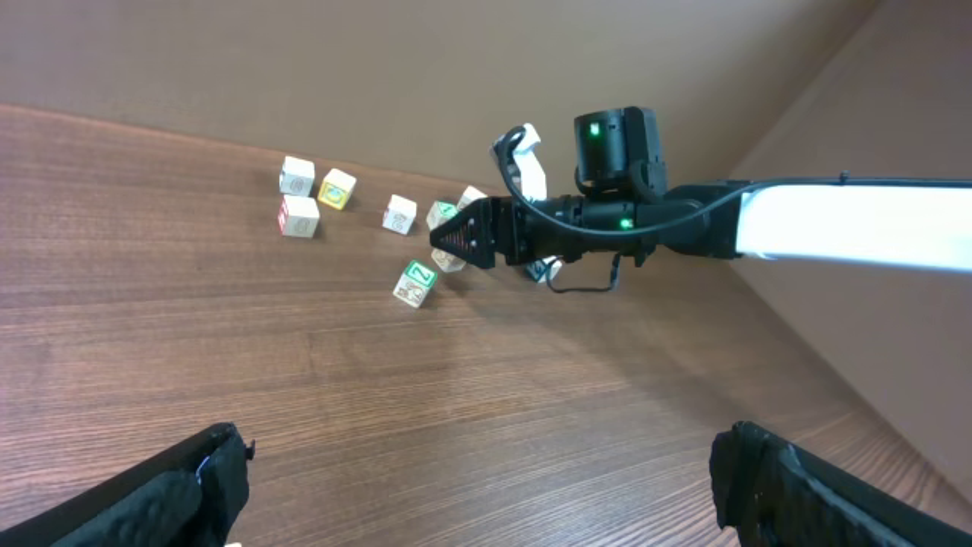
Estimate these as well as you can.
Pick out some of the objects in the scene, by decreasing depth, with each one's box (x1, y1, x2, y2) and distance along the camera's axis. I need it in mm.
1. white cube block: [383, 194, 418, 236], 561 mm
2. white cube block: [317, 169, 357, 210], 541 mm
3. white cube block: [279, 157, 314, 196], 522 mm
4. white cube block: [393, 260, 437, 308], 488 mm
5. white cube block: [278, 194, 319, 237], 474 mm

